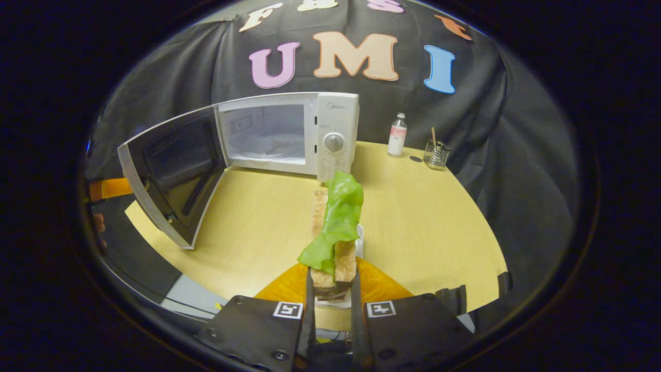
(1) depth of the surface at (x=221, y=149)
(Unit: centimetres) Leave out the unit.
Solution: 42.0
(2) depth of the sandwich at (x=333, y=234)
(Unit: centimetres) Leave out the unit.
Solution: 11.6
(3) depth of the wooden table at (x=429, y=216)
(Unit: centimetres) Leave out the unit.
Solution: 35.0
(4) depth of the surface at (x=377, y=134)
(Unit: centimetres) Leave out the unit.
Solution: 70.4
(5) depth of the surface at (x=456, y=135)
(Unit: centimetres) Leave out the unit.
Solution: 59.1
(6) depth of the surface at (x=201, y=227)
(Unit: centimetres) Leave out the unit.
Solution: 29.0
